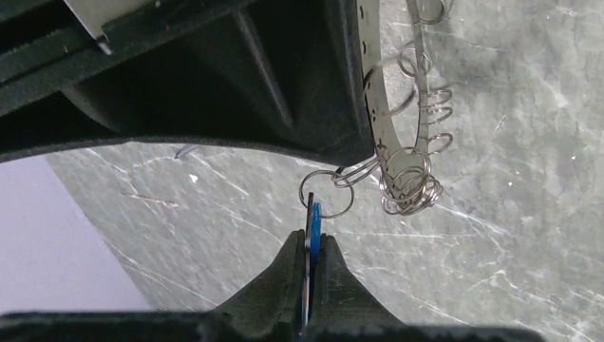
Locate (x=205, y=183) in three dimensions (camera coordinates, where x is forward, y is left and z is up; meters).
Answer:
(0.452, 0.103, -0.014)

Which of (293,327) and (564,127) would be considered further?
(564,127)

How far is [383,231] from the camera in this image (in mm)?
370

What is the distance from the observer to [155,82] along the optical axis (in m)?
0.104

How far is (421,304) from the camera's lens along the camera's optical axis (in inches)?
16.01

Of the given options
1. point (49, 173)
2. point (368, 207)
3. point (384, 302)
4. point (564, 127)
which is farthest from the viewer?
point (49, 173)

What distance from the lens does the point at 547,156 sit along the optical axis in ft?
0.849

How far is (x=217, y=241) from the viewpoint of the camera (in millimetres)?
512

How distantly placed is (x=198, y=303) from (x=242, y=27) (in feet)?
2.040

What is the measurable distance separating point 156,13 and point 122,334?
0.061m

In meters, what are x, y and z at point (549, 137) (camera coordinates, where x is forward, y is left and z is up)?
(0.251, -0.158, 0.022)

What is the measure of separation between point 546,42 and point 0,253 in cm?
65.0

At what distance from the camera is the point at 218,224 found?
489mm

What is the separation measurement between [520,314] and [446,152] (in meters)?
0.183

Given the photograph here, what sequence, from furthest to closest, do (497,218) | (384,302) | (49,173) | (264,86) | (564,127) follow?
(49,173), (384,302), (497,218), (564,127), (264,86)

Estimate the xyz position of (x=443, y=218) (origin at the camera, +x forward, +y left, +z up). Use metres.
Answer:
(0.330, -0.117, -0.040)

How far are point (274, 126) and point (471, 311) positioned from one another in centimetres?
34.1

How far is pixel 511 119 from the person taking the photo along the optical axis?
257 mm

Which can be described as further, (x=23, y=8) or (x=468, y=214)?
(x=468, y=214)

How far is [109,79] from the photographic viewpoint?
0.316 feet

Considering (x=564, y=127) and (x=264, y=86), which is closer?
(x=264, y=86)

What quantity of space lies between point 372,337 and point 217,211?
0.453 metres

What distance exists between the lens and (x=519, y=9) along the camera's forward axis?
22.1cm
